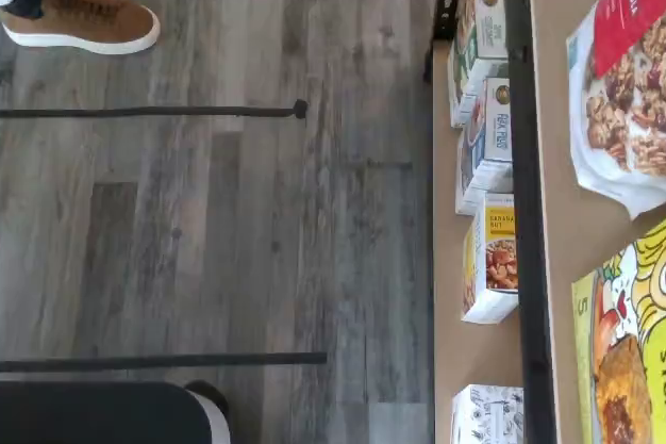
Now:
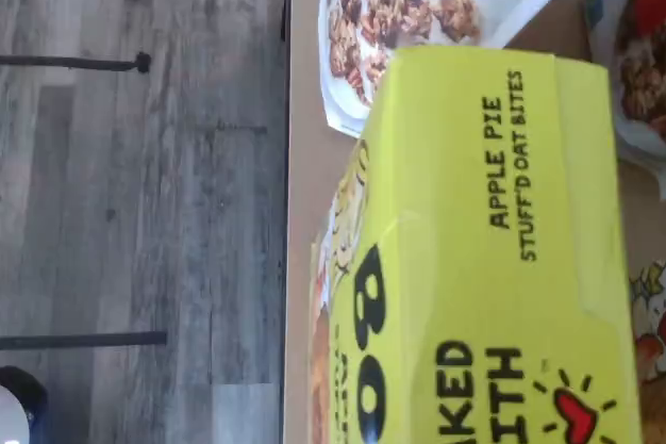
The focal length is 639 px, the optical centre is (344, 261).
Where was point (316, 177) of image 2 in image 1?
[569, 227]
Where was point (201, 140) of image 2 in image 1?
[353, 177]
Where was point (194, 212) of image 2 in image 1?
[347, 243]
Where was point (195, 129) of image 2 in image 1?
[347, 167]
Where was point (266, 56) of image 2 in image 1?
[410, 98]
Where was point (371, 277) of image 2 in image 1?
out of view
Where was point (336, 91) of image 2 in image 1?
[593, 158]
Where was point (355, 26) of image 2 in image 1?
[625, 112]
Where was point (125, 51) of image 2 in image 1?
[284, 99]
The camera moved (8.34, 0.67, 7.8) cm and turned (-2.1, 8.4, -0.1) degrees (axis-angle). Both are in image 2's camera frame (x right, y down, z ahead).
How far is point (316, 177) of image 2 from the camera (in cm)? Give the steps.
Same point in image 1: (569, 227)
Lens distortion: small
Corrected for the turn = (569, 227) rotated by (2.1, -8.4, 0.1) degrees = (469, 206)
Disparity in x = 469 - 316 = 153 px
Pixels from centre = 469 - 344 = 125 px
Depth = (focal length · move right - pixels from centre · move ahead) / disparity = (639 · 8.34 - 125 · 7.8) / 153 = (5329.26 - 975) / 153 = 4354.26 / 153 = 28.5 cm
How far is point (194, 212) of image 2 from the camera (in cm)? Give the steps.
Same point in image 1: (347, 243)
Lens distortion: small
Corrected for the turn = (347, 243) rotated by (2.1, -8.4, 0.1) degrees = (253, 219)
Disparity in x = 253 - 194 = 59 px
Pixels from centre = 253 - 344 = -91 px
Depth = (focal length · move right - pixels from centre · move ahead) / disparity = (639 · 8.34 - (-91) · 7.8) / 59 = (5329.26 - (-709.8)) / 59 = 6039.06 / 59 = 102.4 cm
